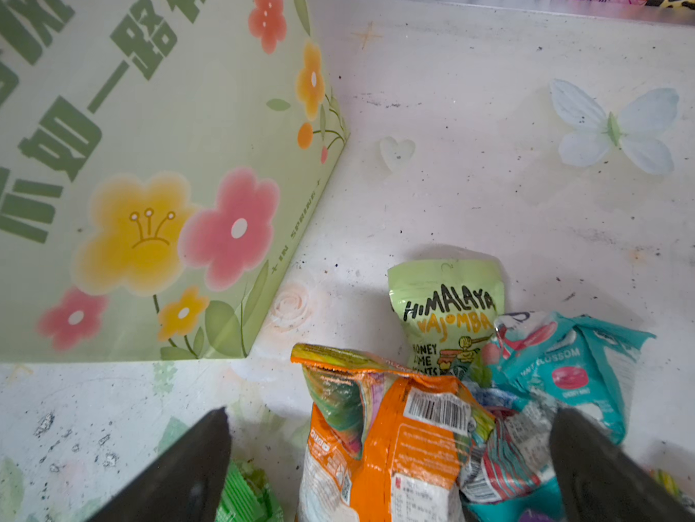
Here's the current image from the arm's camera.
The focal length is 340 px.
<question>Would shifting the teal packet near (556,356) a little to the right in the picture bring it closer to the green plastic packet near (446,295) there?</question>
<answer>No</answer>
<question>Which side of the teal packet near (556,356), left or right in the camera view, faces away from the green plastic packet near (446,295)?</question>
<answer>Right</answer>
